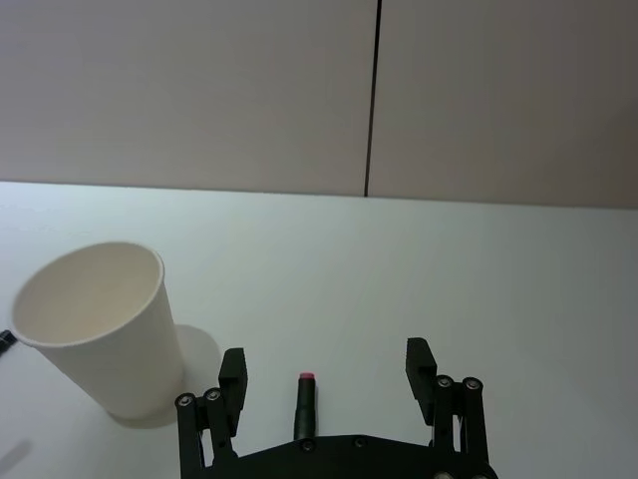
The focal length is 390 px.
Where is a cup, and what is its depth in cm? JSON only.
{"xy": [94, 309], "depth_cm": 28.1}
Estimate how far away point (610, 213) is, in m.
0.469
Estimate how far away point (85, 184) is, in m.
0.543
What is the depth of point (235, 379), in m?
0.154
